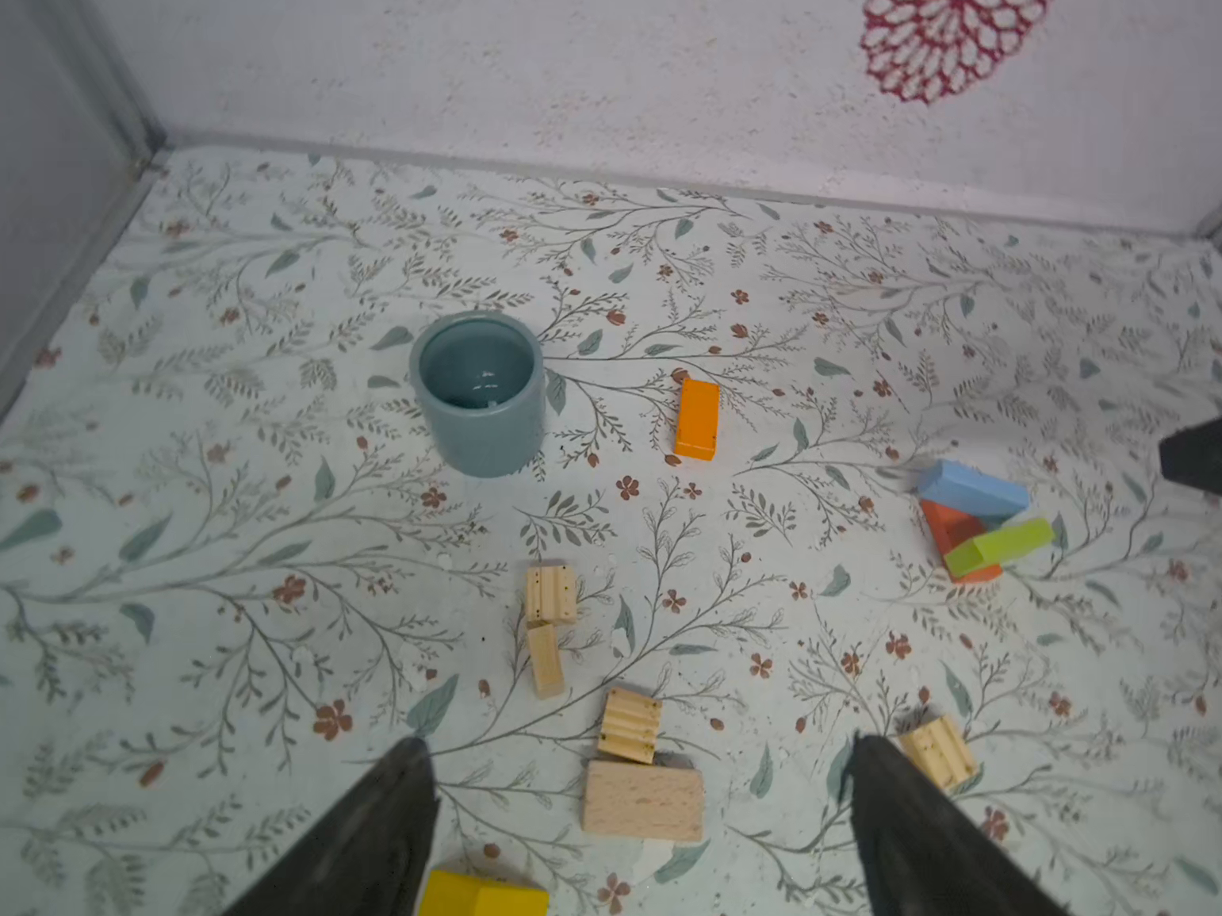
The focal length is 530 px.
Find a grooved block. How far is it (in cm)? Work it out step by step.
Position in the image: (629, 724)
Opposite edges: (602, 719), (659, 731)
Size in pixels = √((659 - 602)² + (731 - 719)²) = 58 px
Actual size ≈ 3.1 cm
Depth = focal length × actual size / size in pixels = 530 × 3.1 / 58 = 28.3 cm
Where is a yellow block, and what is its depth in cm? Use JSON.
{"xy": [480, 906], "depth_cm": 22.7}
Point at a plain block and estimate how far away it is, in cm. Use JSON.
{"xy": [645, 801], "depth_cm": 26.6}
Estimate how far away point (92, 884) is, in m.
0.234
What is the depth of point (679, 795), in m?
0.269
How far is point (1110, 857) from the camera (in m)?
0.297
